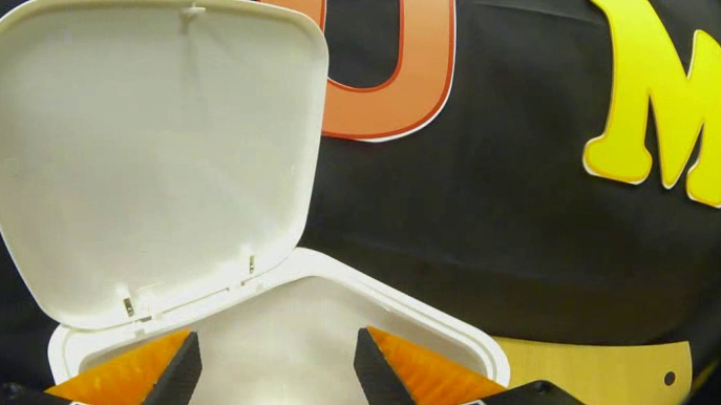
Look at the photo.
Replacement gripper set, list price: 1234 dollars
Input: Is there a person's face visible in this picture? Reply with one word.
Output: No
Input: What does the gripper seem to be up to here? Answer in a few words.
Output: Opening or closing a white container
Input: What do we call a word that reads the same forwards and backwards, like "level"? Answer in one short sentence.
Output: It is called a palindrome.
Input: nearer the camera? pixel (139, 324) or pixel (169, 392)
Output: Pixel (169, 392).
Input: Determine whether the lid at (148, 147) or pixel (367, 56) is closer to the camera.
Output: The lid at (148, 147).
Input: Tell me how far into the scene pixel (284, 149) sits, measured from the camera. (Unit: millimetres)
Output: About 209mm.
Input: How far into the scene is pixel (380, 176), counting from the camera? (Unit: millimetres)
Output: About 430mm.
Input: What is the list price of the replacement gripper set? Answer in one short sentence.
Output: The list price is 1234 dollars.
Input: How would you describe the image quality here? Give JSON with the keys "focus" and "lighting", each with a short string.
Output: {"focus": "slightly soft", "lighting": "bright enough to see clearly"}
